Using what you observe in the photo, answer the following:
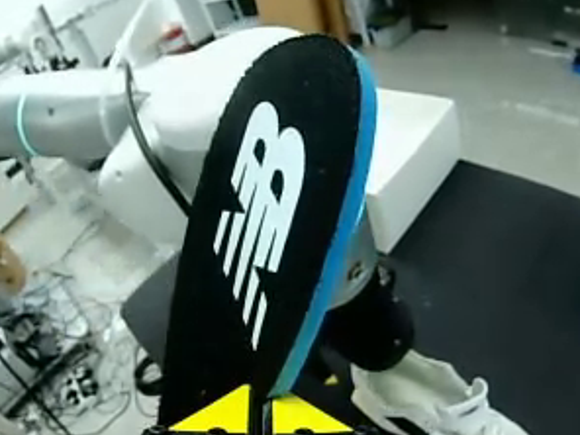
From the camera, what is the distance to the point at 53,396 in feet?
5.251

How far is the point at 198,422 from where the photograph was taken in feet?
0.300

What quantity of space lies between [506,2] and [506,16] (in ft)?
0.793

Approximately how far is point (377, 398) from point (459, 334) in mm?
184

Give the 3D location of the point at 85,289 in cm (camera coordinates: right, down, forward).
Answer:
(-118.7, 40.7, 218.0)

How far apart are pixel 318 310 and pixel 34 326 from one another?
2299mm

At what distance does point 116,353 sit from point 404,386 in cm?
162.9

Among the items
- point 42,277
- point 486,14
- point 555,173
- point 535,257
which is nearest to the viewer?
point 535,257

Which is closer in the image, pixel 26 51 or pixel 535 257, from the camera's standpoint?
pixel 535 257

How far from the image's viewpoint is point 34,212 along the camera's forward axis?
3268 millimetres

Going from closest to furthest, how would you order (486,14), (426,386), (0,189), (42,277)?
(426,386) → (42,277) → (0,189) → (486,14)

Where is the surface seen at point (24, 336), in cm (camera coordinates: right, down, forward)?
(-139.5, 61.2, 180.1)

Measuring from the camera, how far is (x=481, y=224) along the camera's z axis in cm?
69.5

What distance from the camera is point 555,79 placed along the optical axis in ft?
7.728

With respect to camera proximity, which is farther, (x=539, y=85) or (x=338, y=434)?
(x=539, y=85)

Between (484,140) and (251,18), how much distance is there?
3.724m

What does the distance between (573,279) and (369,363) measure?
0.438m

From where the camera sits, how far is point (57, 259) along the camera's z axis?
2535 millimetres

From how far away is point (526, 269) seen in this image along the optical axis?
0.596m

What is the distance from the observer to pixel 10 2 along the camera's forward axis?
3280 mm

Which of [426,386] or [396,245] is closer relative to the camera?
[426,386]

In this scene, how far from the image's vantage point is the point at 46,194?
3.445 m

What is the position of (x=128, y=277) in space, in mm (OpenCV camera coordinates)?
(-882, 321, 2134)
